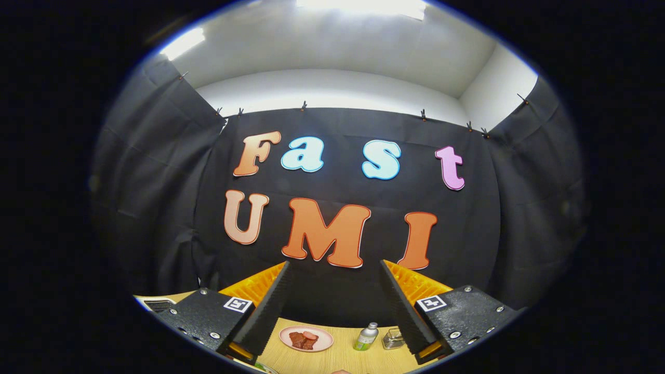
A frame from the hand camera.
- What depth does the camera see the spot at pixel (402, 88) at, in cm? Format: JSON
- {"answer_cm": 192.2}
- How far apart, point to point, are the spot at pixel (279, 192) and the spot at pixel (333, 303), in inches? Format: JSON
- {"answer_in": 25.4}
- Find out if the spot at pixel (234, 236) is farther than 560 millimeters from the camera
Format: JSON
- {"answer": true}
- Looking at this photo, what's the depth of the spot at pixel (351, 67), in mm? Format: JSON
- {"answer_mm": 1934}
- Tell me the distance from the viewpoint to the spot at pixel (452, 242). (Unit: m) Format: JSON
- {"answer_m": 0.632}
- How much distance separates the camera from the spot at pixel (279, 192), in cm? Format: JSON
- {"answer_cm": 79.2}
